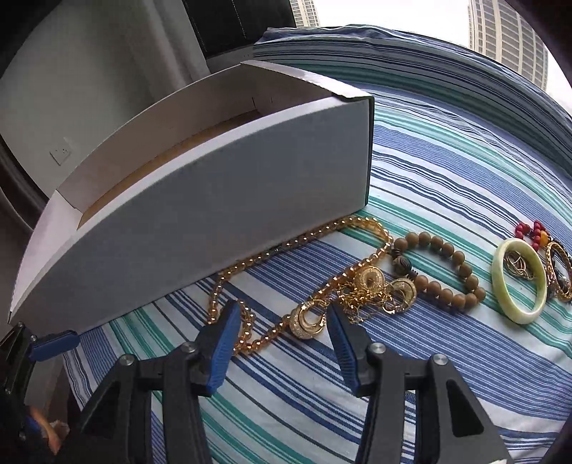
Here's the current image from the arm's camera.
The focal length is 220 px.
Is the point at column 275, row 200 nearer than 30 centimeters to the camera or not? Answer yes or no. Yes
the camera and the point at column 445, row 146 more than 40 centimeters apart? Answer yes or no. No
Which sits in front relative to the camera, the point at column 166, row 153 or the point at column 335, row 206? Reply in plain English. Between the point at column 166, row 153 and the point at column 335, row 206, the one more in the foreground is the point at column 335, row 206.
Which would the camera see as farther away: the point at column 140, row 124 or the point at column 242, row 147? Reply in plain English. Comparing how far the point at column 140, row 124 and the point at column 242, row 147 are from the camera, the farther is the point at column 140, row 124.
